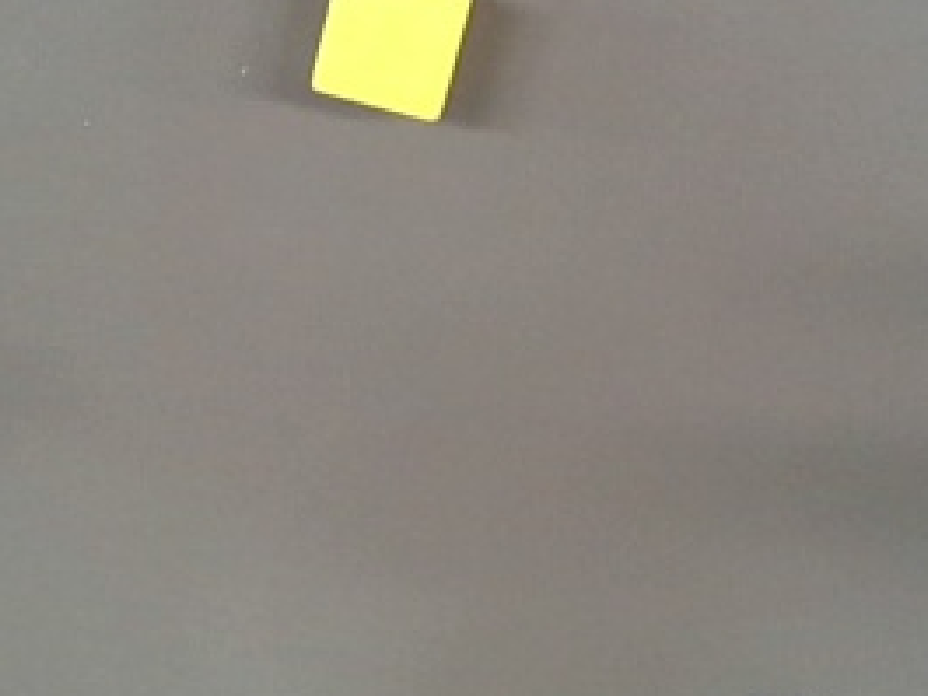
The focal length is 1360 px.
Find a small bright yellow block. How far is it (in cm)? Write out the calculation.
Position in the image: (397, 19)
Edges: (327, 21), (457, 53)
Span in pixels = sqrt((457 - 327)^2 + (53 - 21)^2) = 134 px
True span ≈ 4.8 cm
Distance = focal length * true span / span in pixels = 1360 * 4.8 / 134 = 48.7 cm
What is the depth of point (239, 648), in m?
0.618
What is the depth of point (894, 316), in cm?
56.3
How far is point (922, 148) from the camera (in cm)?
54.4
